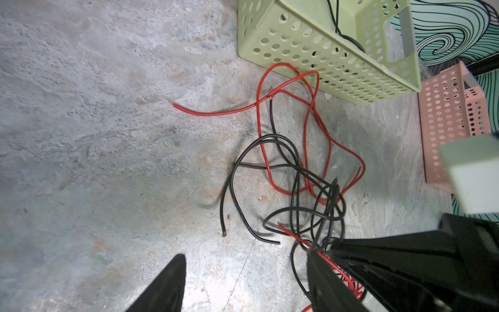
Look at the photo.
For the tool tip to get to the pale green rectangular basket at (x=284, y=29), move it 3.8 centimeters right, 11.7 centimeters up and 14.1 centimeters forward.
